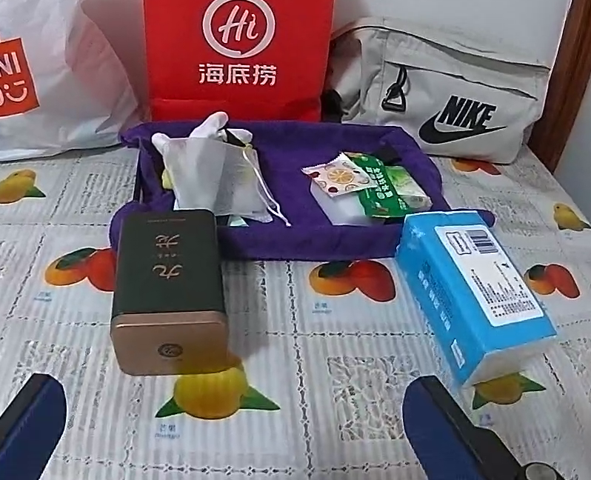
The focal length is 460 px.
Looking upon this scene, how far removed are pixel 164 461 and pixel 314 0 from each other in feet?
1.638

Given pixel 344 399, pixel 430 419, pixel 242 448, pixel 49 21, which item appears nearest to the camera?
pixel 430 419

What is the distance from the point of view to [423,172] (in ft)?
1.745

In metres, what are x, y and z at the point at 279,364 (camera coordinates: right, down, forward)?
(-0.011, 0.097, 0.347)

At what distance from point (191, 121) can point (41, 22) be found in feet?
0.729

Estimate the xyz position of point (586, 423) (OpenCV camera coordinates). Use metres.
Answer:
(0.273, 0.160, 0.330)

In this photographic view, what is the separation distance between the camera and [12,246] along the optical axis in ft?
1.287

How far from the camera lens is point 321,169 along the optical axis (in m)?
0.490

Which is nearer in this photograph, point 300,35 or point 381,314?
point 381,314

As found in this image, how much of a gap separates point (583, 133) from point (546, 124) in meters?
0.085

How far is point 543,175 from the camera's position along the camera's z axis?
26.59 inches

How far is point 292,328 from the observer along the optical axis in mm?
377

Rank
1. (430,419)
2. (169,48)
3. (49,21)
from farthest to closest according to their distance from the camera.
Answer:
1. (169,48)
2. (49,21)
3. (430,419)

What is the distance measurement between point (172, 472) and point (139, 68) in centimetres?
54.7

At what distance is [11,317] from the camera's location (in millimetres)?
331

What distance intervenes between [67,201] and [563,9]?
872 millimetres

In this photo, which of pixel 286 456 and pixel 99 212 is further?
pixel 99 212

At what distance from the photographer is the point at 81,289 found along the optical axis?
36.8cm

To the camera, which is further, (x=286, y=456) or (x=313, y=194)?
(x=313, y=194)

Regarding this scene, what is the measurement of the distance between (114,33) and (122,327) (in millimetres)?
491

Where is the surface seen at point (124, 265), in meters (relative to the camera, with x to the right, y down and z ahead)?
(-0.125, 0.018, 0.317)

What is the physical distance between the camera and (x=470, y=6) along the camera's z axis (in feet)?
2.110

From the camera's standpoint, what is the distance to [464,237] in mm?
404
